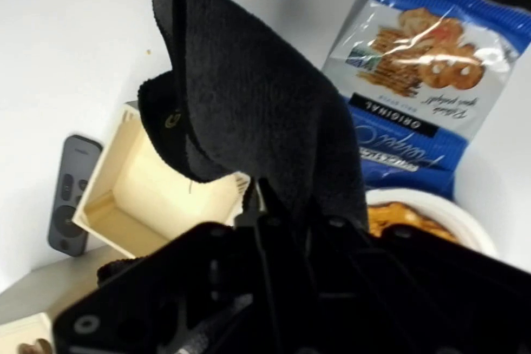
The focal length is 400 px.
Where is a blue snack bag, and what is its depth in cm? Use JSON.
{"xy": [432, 44], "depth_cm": 31.8}
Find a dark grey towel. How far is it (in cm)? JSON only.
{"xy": [244, 111], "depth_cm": 15.6}
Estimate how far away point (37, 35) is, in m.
0.416
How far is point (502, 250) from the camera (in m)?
0.357
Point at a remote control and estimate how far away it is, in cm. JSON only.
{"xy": [80, 149], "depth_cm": 42.8}
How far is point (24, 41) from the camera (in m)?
0.421
